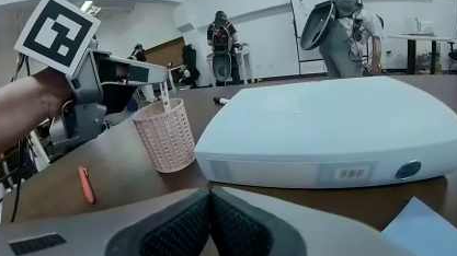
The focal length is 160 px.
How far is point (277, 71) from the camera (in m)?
3.162
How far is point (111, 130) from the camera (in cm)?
49.9
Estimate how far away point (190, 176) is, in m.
0.232
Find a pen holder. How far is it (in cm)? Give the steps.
Location: (164, 130)
Opposite edges: (142, 143), (190, 130)
Size in pixels = √((190 - 142)² + (143 - 130)²) = 50 px
True size ≈ 7.6 cm
Depth = focal length × true size / size in pixels = 160 × 7.6 / 50 = 24.3 cm
